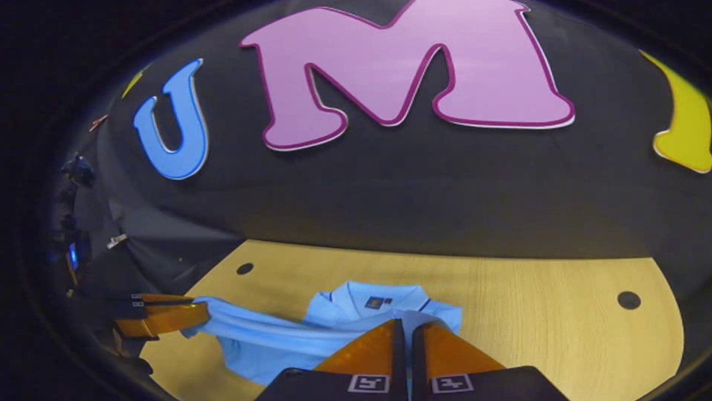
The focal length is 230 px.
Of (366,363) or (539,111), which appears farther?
(539,111)

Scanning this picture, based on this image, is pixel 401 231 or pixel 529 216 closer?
pixel 529 216

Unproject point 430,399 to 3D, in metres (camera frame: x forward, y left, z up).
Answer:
(0.041, -0.019, -0.072)

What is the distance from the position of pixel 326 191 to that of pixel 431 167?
0.191 meters

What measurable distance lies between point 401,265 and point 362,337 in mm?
380

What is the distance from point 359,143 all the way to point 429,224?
0.656 ft

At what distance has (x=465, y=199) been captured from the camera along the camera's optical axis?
1.026 ft

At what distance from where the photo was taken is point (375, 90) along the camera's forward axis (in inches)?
9.35

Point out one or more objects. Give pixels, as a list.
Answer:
- shirt (262, 337)

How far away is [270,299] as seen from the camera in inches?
18.19

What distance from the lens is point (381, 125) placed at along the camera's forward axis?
0.275 metres

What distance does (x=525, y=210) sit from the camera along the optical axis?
0.907 ft

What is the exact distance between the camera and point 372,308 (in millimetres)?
362

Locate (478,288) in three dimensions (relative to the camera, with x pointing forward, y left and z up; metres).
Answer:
(0.347, -0.224, -0.182)

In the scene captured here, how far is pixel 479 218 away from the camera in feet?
1.072

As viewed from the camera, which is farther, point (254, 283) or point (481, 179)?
point (254, 283)

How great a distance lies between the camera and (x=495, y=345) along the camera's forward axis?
22.0 centimetres

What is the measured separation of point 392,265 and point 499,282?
235mm
